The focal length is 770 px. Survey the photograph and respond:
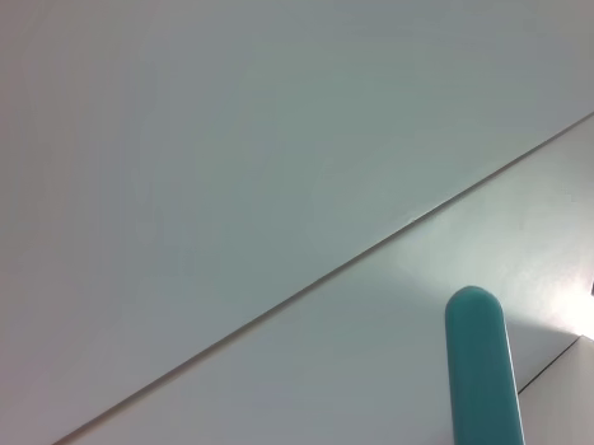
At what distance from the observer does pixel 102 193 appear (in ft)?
1.480

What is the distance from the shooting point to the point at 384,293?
690 millimetres

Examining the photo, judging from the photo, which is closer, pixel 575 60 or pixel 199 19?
pixel 199 19

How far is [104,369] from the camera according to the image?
50.5 centimetres

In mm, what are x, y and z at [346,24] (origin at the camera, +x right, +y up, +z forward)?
(34, 137, 533)

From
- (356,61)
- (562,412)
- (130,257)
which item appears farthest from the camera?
(562,412)

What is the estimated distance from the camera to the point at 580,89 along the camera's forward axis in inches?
31.79

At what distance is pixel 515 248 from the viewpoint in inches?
33.22

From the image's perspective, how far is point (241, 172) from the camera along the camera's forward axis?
51.7cm

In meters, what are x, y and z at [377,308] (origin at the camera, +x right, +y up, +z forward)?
(0.072, -0.077, 0.691)

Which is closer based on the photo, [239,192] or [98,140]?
[98,140]

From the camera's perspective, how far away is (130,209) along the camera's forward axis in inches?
18.43

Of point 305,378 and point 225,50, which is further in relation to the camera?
point 305,378

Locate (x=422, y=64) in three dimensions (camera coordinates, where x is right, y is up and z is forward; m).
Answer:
(0.099, 0.125, 0.607)

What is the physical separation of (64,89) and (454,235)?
434 millimetres

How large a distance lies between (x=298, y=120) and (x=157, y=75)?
121mm

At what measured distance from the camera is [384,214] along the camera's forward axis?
0.646m

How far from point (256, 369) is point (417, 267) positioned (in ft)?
0.633

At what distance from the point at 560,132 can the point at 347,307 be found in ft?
1.067

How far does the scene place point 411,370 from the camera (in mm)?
781

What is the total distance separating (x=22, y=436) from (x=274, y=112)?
256 millimetres

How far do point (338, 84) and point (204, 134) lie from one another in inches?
4.65

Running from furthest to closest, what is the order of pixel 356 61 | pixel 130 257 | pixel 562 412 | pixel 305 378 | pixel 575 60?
pixel 562 412 → pixel 575 60 → pixel 305 378 → pixel 356 61 → pixel 130 257
